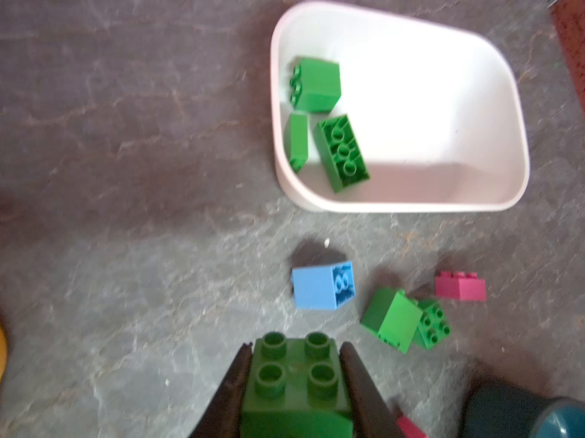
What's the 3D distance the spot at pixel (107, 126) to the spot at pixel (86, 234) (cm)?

Close to 8.7 centimeters.

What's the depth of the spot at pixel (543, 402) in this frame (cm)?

The spot at pixel (543, 402) sits about 20.3 centimeters away.

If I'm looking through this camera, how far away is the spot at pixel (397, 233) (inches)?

10.3 inches, roughly.

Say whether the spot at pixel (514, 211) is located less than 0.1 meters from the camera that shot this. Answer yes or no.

No.

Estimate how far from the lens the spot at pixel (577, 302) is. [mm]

Maybe 309 millimeters.

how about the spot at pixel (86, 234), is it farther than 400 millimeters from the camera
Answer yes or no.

No.

